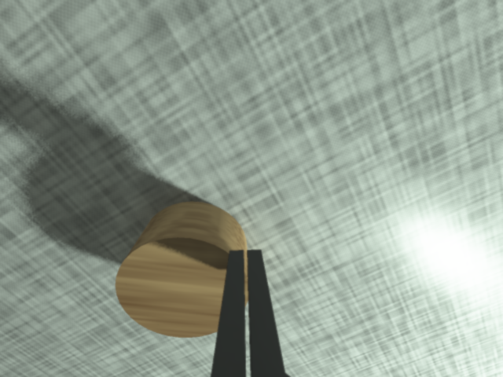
Q1. Forward distance along the gripper's axis, fingertips to the spot at column 78, row 30?
A1. roughly 3.3 centimetres

Q2. In the camera on the hand, the cylinder at column 180, row 269 is how much up or down from the gripper center line?
A2. 0.4 centimetres down

Q3. How far does the TCP still need to travel forward to reach the level of the spot at column 295, row 226?
A3. roughly 3.4 centimetres

Q4. how much further does the gripper need to advance to be level with the spot at column 27, row 122
A4. roughly 3.3 centimetres

Q5. Relative to the claw's center line in the wrist camera, how far up or down is the spot at column 78, row 30?
A5. 8.2 centimetres up

Q6. Where's the cylinder at column 180, row 269 relative to the claw, left or right?
A6. left

Q7. what's the side-to-side gap from the fingers to the spot at column 295, row 226
A7. 2.6 centimetres to the right

